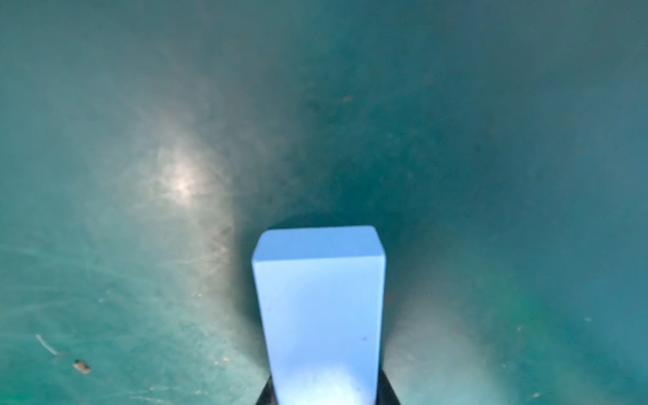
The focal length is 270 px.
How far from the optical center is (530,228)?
0.068 m

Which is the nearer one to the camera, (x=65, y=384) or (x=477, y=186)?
(x=477, y=186)

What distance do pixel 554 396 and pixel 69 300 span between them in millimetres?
164

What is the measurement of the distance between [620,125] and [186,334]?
124 mm

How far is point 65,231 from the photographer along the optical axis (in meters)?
0.070

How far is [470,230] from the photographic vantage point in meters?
0.069

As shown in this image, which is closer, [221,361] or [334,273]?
[334,273]

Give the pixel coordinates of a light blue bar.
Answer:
(320, 315)

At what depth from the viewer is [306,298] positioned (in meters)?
0.063

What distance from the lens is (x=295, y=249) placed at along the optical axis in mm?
63

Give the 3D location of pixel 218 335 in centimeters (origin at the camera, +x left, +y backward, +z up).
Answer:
(3.3, -8.5, -4.0)

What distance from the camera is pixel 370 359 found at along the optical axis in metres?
0.070

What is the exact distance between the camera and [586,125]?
5.8 centimetres

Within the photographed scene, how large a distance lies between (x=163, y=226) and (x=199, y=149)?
0.023m

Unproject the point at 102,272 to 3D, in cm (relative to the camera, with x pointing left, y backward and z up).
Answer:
(6.2, -7.5, -1.8)

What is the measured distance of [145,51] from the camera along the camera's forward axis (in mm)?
54
